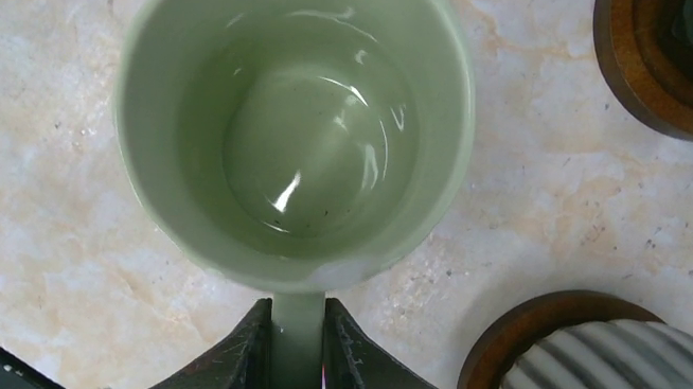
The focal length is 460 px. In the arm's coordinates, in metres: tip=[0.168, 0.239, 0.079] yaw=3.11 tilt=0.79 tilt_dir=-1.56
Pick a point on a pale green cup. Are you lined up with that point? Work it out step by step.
Pale green cup: at (294, 116)
Spot straight below the gripper: (299, 306)
Offset right in the picture ~ -0.002 m
Offset up in the picture ~ 0.061 m
Picture right, in the arm's axes = (cos(yaw), sin(yaw)) = (cos(3.11), sin(3.11)) = (-1.000, 0.032)
Picture up, in the arm's axes = (-sin(yaw), cos(yaw)) = (-0.032, -1.000)
Move = offset right * picture right + offset up * picture up = -0.002 * (-1.000, 0.032) + 0.061 * (-0.032, -1.000) = (0.000, -0.061) m
New position = tip + move = (0.168, 0.239) + (0.000, -0.061) = (0.168, 0.178) m
Distance to move = sqrt(0.000**2 + (-0.061)**2) = 0.061 m
Lined up (within 0.02 m)? 0.061 >= 0.02, so no
